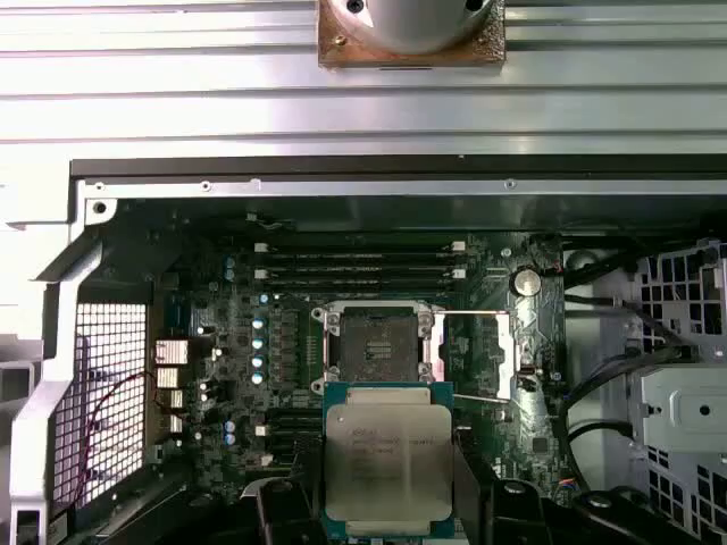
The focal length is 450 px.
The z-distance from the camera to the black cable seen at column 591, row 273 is 0.354 m.
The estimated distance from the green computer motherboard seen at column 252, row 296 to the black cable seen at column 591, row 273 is 0.267 m.
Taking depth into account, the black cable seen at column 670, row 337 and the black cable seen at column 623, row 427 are 0.081 m apart.
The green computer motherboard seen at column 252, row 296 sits 0.351 m from the camera.
